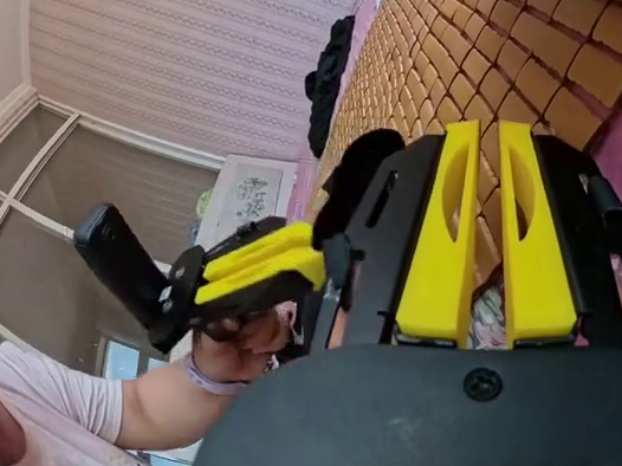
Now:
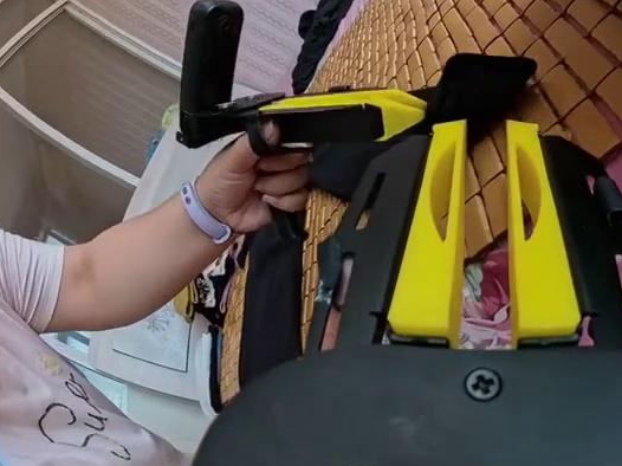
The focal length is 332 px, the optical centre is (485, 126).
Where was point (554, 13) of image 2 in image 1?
[515, 9]
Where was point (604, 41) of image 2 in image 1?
[567, 21]
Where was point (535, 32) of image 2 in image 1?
[502, 34]
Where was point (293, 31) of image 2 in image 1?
[301, 95]
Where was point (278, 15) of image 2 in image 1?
[284, 85]
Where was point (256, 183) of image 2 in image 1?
moved
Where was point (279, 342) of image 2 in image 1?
hidden
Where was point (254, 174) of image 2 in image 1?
moved
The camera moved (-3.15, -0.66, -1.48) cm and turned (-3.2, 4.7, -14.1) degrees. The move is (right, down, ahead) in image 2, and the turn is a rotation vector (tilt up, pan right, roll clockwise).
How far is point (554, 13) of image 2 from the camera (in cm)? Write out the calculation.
Match in image 1: (515, 9)
Lens distortion: small
Without the rotation = (515, 9) rotated by (3.2, -4.7, 14.1) degrees = (519, -3)
Shift in x = 519 - 554 = -35 px
Pixels from centre = 519 - 485 = 34 px
Depth = (focal length · move right - pixels from centre · move ahead) / shift = (332 · (-3.15) - 34 · (-1.48)) / (-35) = (-1045.8 - (-50.32)) / (-35) = -995.48 / (-35) = 28.4 cm
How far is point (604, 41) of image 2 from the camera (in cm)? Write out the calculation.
Match in image 1: (567, 21)
Lens distortion: too large to triangulate
Estimated depth ≈ 21.9 cm
